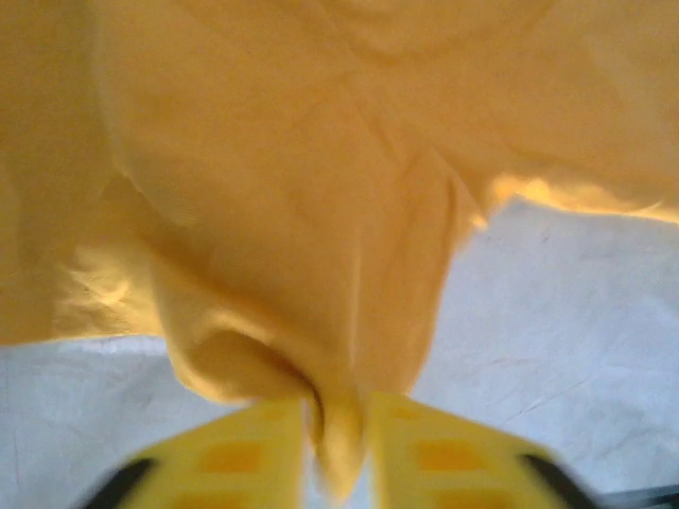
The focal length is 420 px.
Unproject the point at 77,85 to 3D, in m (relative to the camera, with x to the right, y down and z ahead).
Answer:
(-0.075, -0.050, 0.120)

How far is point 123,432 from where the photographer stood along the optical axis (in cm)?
14.9

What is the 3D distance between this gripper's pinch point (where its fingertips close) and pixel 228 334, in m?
0.059

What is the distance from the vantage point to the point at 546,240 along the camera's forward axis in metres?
0.215

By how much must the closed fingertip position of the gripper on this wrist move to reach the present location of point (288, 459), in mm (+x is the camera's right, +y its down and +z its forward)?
(-8, -4, -30)

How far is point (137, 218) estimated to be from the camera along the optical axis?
13.1 centimetres

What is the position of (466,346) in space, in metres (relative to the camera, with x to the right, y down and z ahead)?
(0.066, 0.045, 0.207)

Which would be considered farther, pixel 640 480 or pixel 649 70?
pixel 640 480

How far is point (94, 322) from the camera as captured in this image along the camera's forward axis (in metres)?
0.134

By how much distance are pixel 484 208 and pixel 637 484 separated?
10.71 inches

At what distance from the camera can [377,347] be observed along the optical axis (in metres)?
0.178

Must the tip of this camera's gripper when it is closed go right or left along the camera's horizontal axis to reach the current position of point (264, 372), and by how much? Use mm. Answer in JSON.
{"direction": "left", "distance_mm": 24}

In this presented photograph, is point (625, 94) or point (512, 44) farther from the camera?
point (625, 94)

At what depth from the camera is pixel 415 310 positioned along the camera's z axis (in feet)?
0.605

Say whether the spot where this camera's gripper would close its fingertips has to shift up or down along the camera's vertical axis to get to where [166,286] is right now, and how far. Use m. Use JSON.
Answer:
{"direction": "up", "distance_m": 0.025}

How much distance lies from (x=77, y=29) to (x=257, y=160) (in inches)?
2.46

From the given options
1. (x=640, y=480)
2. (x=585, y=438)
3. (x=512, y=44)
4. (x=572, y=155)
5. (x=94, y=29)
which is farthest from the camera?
(x=640, y=480)

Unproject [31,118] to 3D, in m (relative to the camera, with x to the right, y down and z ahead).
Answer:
(-0.087, -0.040, 0.118)

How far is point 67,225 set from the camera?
0.409ft

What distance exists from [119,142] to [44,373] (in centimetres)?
8.0

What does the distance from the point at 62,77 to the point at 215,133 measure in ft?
0.147

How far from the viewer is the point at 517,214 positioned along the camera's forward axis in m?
0.203

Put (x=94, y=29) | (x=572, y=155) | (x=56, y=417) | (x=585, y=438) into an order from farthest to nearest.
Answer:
(x=585, y=438) > (x=572, y=155) > (x=56, y=417) > (x=94, y=29)

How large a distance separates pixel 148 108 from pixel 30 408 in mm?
106

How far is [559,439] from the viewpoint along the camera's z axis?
0.255m

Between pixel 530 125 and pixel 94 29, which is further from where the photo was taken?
pixel 530 125

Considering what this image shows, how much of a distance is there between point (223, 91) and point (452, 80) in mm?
93
